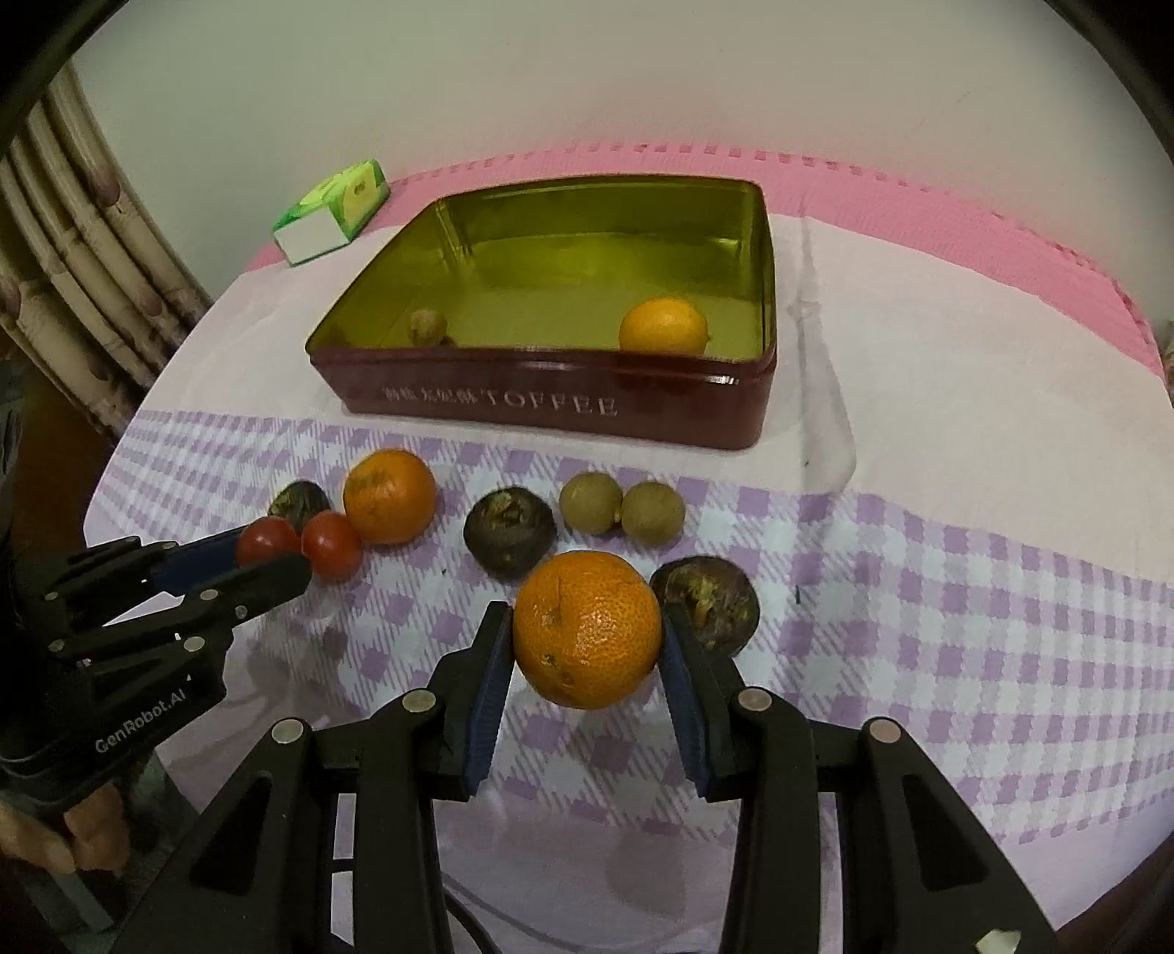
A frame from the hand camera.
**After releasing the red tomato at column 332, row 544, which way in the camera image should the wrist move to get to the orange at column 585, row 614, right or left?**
Right

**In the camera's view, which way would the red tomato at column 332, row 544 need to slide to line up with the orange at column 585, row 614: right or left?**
Right

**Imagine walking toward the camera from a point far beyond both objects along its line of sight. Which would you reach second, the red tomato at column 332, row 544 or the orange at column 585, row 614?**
The orange

